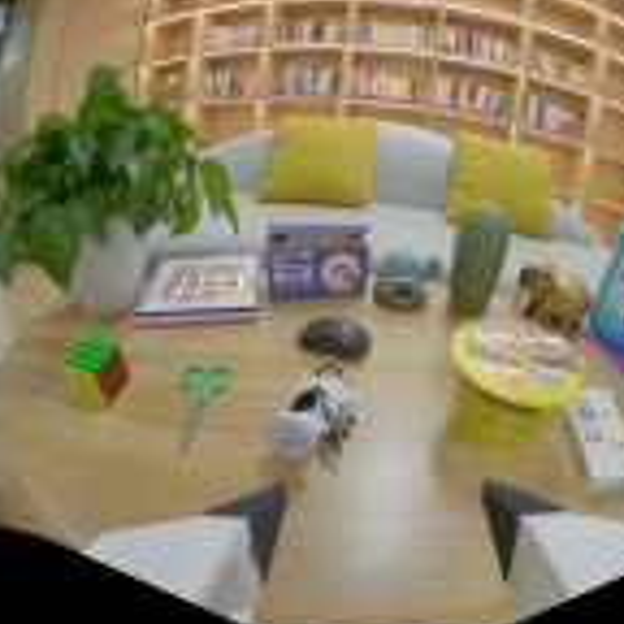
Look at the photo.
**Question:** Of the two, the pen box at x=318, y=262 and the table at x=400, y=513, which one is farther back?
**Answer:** The pen box

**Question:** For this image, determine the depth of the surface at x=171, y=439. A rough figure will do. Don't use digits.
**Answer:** Fourteen inches

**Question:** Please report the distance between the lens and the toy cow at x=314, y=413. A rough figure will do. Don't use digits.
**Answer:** Thirteen inches

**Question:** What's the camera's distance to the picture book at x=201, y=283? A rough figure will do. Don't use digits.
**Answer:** Twenty-four inches

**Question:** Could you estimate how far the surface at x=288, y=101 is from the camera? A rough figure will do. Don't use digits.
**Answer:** Eighty-nine inches

